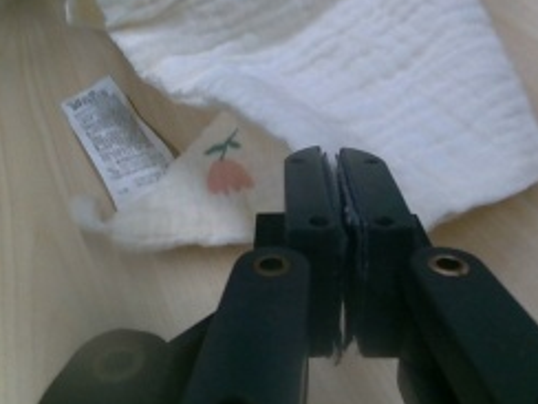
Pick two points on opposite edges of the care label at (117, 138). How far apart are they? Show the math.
Real span ≈ 2.8 cm
Edges: (88, 156), (143, 123)
Apparent span = sqrt((143 - 88)^2 + (156 - 123)^2) = 64 px
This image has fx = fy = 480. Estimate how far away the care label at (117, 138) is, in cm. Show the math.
Depth = focal length * real span / apparent span = 480 * 2.8 / 64 = 21.0 cm
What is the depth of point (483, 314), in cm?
5.8
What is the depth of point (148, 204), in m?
0.183
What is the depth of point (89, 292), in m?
0.170
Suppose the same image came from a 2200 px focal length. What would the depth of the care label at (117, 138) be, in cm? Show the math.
Depth = focal length * real span / apparent span = 2200 * 2.8 / 64 = 96.2 cm
